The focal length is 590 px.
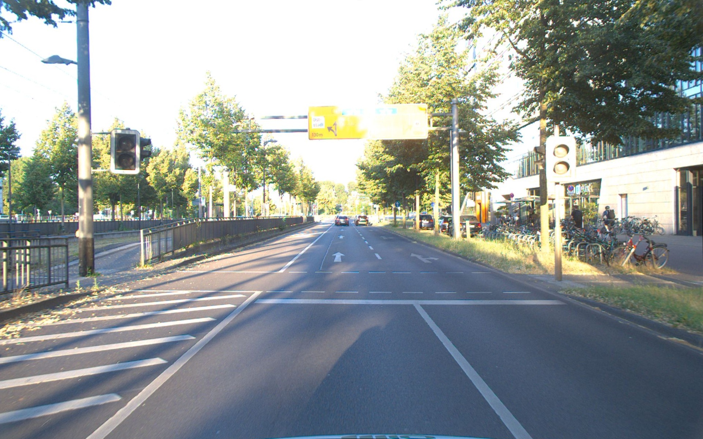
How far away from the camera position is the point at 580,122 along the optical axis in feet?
54.7

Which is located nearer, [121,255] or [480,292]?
[480,292]

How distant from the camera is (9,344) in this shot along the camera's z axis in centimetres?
681

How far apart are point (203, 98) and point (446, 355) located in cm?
2203

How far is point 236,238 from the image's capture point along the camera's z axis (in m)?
28.9

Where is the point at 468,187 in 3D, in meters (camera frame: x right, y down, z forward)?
(7.35, -1.79, 39.13)

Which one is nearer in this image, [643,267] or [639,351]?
[639,351]

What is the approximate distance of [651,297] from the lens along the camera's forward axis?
9.13 metres

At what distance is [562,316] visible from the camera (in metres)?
9.03

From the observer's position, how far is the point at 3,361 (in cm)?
609

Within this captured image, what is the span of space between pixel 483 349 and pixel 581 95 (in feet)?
37.6

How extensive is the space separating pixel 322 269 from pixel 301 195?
60.7 m

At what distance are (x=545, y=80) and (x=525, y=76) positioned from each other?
1009 mm

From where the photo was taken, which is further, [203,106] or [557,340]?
[203,106]

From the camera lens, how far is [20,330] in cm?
758

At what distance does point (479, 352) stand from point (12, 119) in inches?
2003

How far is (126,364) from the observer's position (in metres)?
6.00

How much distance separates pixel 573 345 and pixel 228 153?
21.9m

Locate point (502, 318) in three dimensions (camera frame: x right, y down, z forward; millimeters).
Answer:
(2175, 1463, 8832)

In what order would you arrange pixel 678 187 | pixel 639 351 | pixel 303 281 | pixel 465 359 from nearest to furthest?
pixel 465 359, pixel 639 351, pixel 303 281, pixel 678 187

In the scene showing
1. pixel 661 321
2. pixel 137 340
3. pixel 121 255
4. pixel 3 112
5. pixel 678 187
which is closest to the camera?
pixel 137 340

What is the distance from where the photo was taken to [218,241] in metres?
24.7

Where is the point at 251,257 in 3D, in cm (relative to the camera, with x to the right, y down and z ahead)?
(-367, 138, 2057)
